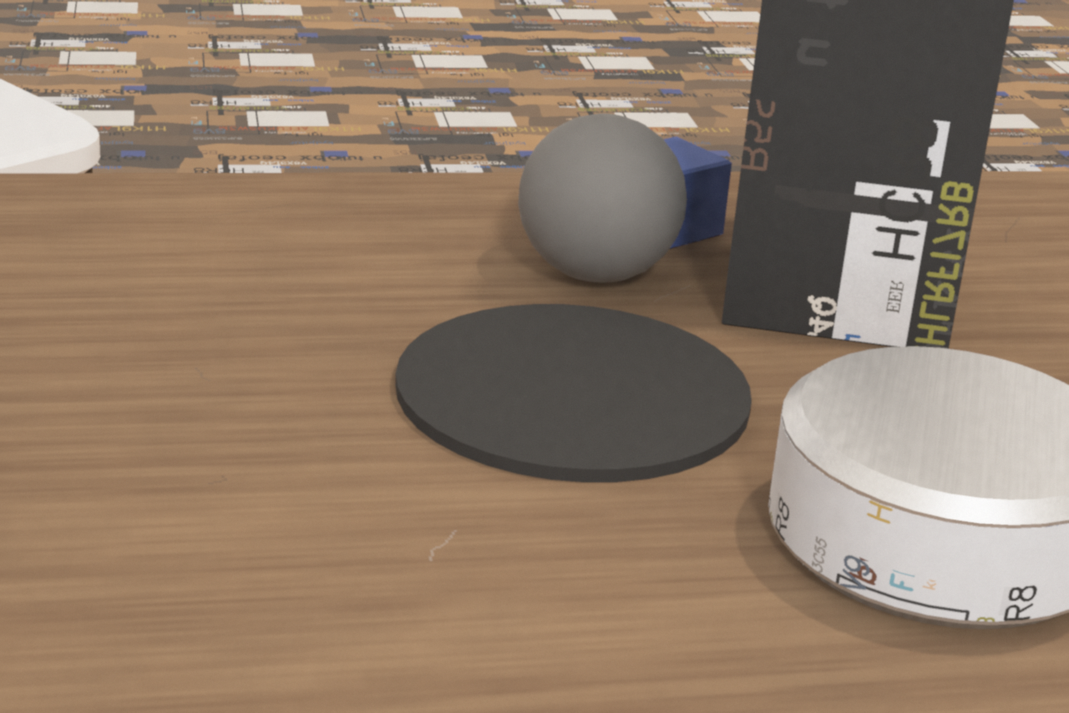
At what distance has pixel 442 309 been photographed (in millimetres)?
564

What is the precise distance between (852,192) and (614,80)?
2.55 metres

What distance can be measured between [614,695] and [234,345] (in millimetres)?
188

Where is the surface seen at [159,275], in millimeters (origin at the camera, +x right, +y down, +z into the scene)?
(-116, -25, 572)

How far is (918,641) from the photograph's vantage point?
422mm

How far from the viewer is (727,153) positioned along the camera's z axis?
2.78 m

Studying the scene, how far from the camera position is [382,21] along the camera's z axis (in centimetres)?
327.1

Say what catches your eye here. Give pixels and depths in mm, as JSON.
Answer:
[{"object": "can", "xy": [929, 485], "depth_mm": 416}]

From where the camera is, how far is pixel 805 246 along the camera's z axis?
0.55 m

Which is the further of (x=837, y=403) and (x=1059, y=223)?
(x=1059, y=223)

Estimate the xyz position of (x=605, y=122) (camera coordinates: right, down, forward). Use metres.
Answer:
(0.022, -0.072, 0.568)

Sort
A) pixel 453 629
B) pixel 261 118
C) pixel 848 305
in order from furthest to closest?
pixel 261 118
pixel 848 305
pixel 453 629

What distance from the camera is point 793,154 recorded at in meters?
0.54

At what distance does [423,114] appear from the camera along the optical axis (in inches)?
111.89

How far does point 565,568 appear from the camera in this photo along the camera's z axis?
0.44 metres

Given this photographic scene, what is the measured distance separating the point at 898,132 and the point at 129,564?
0.823 feet

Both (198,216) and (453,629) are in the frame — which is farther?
(198,216)

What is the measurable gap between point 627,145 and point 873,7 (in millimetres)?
87
